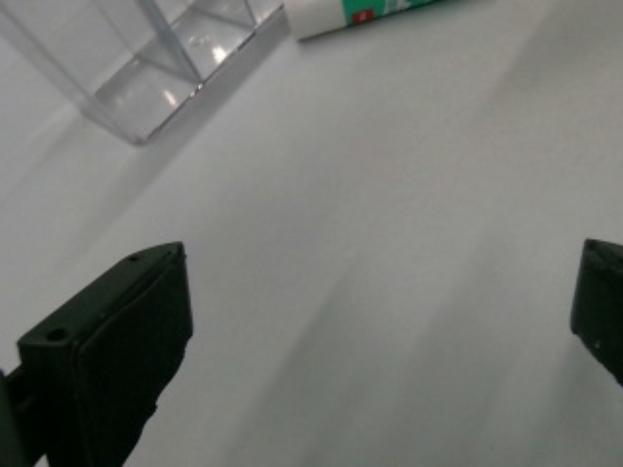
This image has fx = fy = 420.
> am i right that point (127, 123) is further from camera than point (205, 327)
yes
> Could you check which is nearer to the camera, point (407, 30) or the box seen at (152, 67)? Reply in plain English.
I'd say point (407, 30).
> Guess how far point (2, 74) is from the lens. A rough figure will do. Reply in plain English.
Depth: 10 inches.
> Let me know whether point (119, 392) is farther from the camera than 2 inches.
yes
> For my depth test, please say which of point (10, 82) and point (380, 355) is the farther object. Reply in plain English.
The farther one is point (10, 82).
